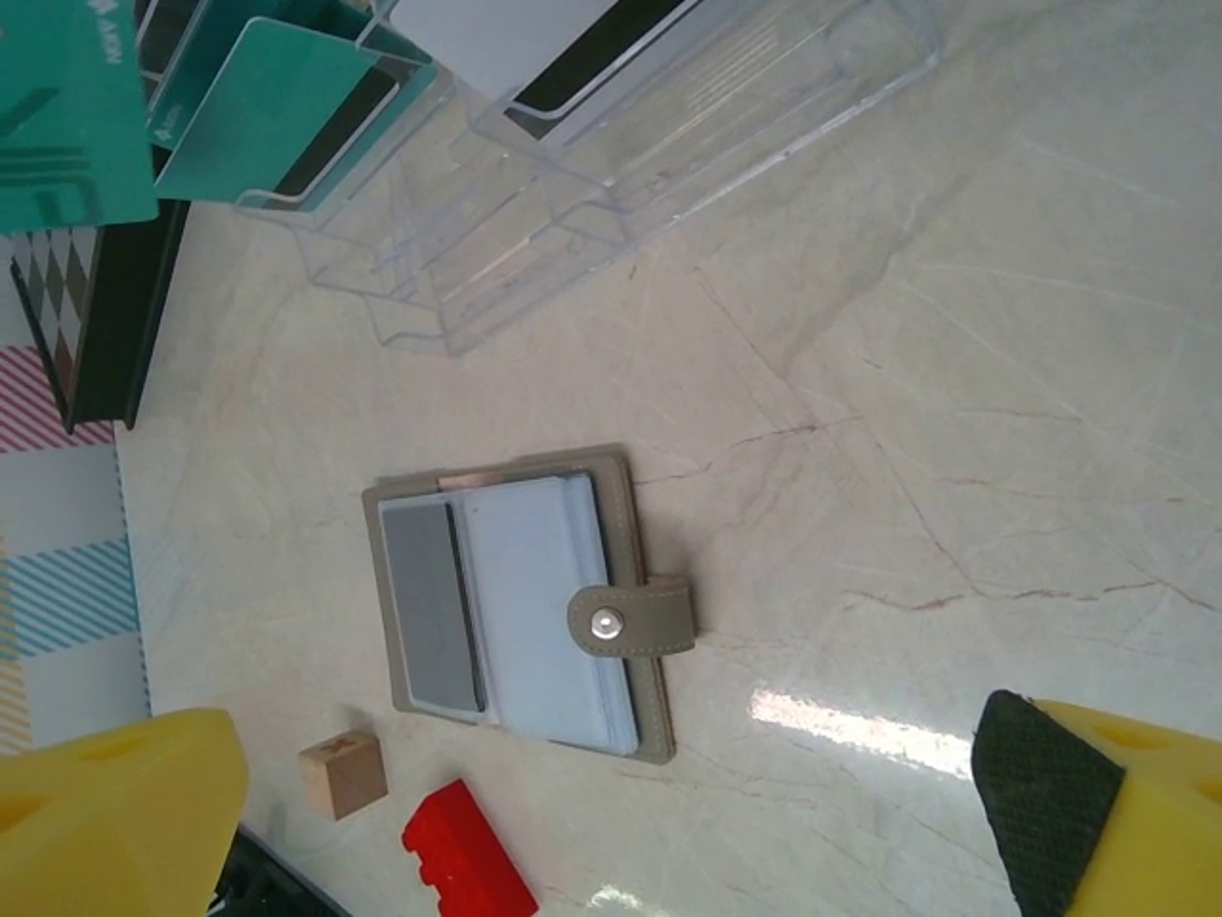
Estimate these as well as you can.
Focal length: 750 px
From the image, the width of the small wooden cube is estimated at 38 millimeters.
The range from the camera to the small wooden cube is 365 millimeters.
Comparing the red block with the card holder at <625, 619>, the object at greater depth is the red block.
